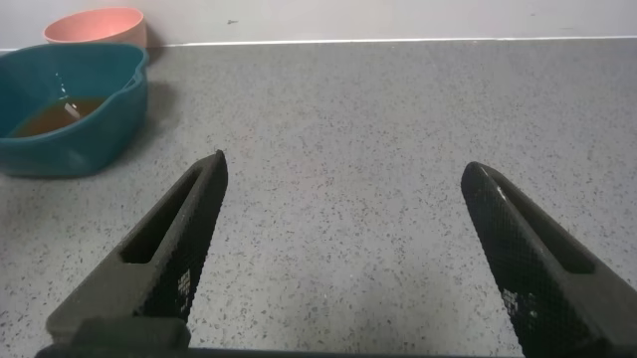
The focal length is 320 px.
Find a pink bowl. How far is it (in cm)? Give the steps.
Pixel: (95, 25)
Edge pixels: (52, 23), (146, 27)
Span in the image = √((146 − 52)² + (27 − 23)²) = 94 px
Real span ≈ 15.4 cm
Depth = focal length × real span / span in the image = 320 × 15.4 / 94 = 52.4 cm
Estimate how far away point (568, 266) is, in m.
0.079
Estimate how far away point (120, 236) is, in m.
0.312
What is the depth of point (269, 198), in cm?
34.1
